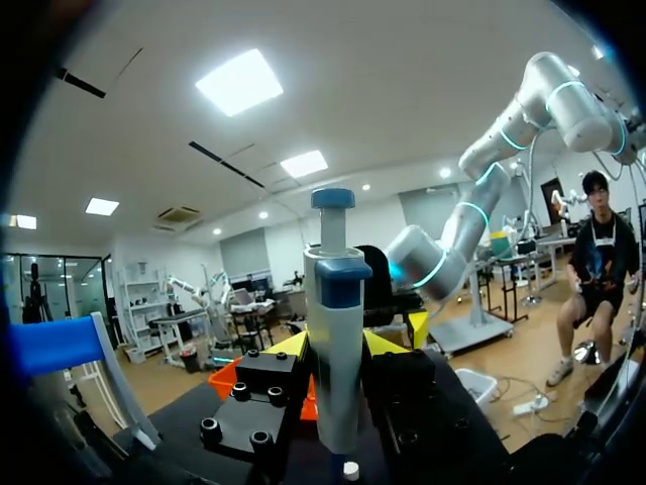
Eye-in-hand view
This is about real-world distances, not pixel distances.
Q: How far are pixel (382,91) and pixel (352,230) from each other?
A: 3.69 metres
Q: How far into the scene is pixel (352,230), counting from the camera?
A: 5.21 metres
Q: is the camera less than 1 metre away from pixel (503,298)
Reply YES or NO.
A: NO
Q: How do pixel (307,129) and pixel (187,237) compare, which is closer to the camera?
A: pixel (307,129)
